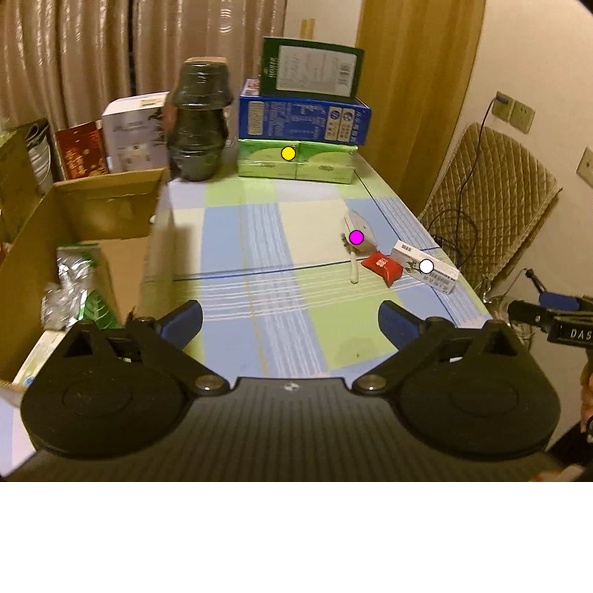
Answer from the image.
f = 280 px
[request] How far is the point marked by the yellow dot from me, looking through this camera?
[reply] 22.8 inches
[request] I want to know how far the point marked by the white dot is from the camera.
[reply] 16.4 inches
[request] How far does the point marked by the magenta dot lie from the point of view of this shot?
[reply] 17.2 inches
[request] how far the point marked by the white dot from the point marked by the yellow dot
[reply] 14.3 inches
